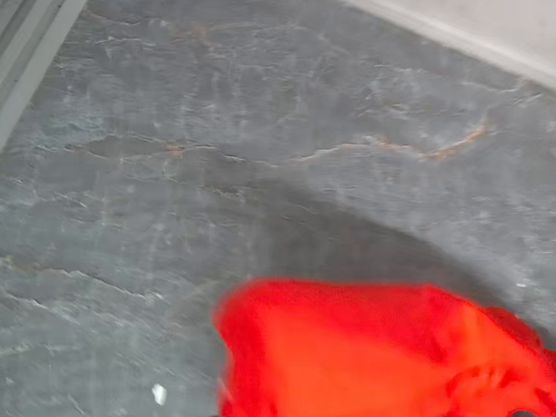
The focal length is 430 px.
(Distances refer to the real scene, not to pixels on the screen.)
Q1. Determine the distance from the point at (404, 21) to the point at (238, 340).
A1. around 29.9cm

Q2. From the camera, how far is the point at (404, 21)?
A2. around 38.6cm

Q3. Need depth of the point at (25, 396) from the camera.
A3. around 29.4cm

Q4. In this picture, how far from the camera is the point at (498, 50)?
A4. around 39.3cm

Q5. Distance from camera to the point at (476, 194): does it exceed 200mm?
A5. yes

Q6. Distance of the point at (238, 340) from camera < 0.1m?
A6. no

